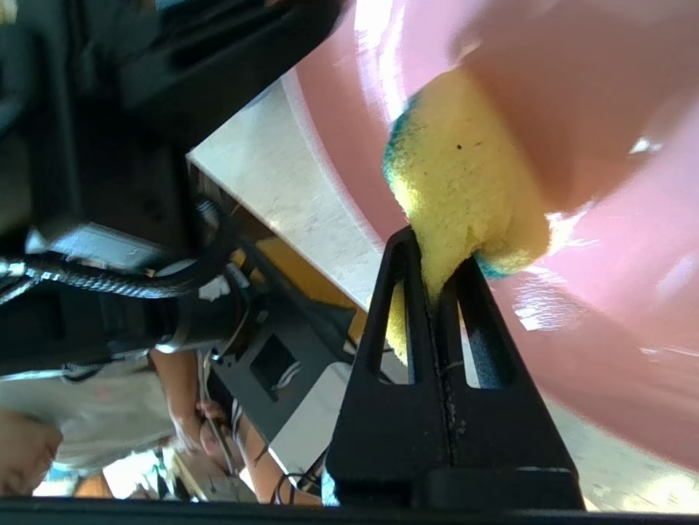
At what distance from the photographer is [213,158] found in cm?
50.7

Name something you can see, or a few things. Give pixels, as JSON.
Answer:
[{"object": "plate", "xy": [679, 219]}, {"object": "sponge", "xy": [460, 175]}]

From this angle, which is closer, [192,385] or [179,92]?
[179,92]

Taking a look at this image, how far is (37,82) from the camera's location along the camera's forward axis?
139 mm

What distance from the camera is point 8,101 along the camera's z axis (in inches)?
5.31

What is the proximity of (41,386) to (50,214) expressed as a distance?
3.692 feet

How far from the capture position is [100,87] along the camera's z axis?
14.0 centimetres

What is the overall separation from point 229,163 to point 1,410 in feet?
2.990

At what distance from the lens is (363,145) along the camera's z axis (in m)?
0.203

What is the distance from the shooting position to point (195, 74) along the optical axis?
0.449 ft

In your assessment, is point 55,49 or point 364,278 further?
point 364,278

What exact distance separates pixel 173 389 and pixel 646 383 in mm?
1186

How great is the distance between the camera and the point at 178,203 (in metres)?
0.156

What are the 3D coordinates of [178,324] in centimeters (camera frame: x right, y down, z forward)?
(-16.6, 6.1, 47.2)

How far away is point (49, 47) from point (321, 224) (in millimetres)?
272

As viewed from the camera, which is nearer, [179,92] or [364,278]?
[179,92]

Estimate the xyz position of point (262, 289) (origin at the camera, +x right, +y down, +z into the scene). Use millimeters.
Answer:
(-95, 30, 527)

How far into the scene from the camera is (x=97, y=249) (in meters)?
0.139
